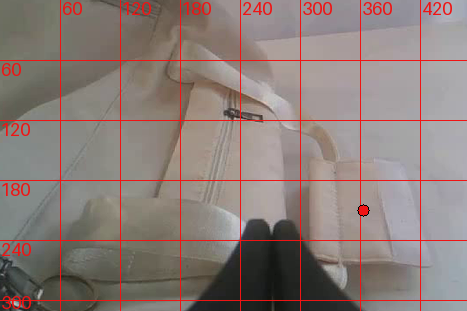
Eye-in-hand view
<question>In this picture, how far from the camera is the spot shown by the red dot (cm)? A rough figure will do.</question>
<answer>35 cm.</answer>
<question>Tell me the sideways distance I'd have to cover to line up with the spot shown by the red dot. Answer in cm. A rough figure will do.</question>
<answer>Right 8 cm.</answer>
